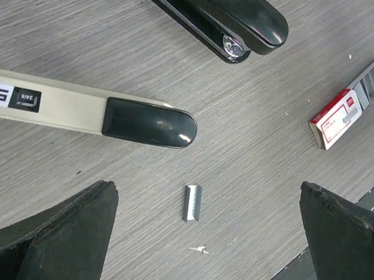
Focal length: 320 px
The short silvery staple strip seen at (191, 203): still ahead of the fingertips after they advance 10 cm in the direction they face?
A. Yes
B. No
Answer: B. No
left/right distance from the fingertips to the beige stapler seen at (76, 107)
A. 8.1 cm left
B. 8.1 cm right
Answer: A. 8.1 cm left
How deep is the beige stapler seen at (76, 107) relative to the fingertips, in the gripper's pointing direction?
A. 3.1 cm
B. 6.4 cm
Answer: B. 6.4 cm
Tell me whether the short silvery staple strip seen at (191, 203) is left or right of the end effector.
A. left
B. right
Answer: A. left
